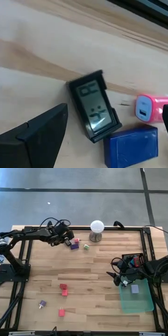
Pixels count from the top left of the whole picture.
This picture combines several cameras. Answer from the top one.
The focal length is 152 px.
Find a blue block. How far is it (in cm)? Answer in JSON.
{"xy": [131, 146], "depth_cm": 15.6}
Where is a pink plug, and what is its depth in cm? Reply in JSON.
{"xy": [151, 107], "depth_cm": 15.4}
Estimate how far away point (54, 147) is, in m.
0.08
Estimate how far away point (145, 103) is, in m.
0.16
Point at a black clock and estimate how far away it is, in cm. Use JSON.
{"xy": [93, 105], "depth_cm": 14.5}
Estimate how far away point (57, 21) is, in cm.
14.4
